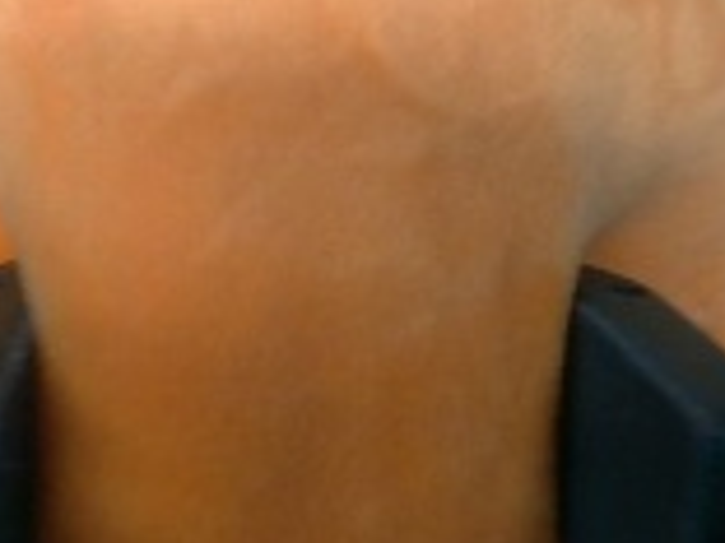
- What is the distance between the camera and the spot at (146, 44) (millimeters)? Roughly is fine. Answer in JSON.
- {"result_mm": 82}
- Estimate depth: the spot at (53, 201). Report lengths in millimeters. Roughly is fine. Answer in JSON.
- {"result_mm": 84}
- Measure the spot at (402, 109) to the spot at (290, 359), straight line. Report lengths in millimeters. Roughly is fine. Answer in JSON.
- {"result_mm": 23}
